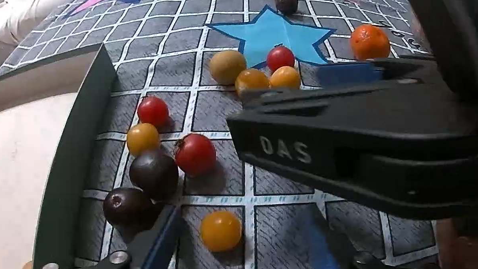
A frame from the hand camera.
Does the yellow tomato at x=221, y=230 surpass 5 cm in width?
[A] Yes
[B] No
[B]
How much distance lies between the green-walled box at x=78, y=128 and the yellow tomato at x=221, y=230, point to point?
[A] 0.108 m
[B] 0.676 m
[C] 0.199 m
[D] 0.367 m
[A]
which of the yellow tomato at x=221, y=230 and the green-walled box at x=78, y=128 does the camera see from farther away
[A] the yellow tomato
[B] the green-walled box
[B]
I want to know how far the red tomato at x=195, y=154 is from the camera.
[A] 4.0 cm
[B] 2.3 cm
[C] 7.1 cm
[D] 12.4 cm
[D]
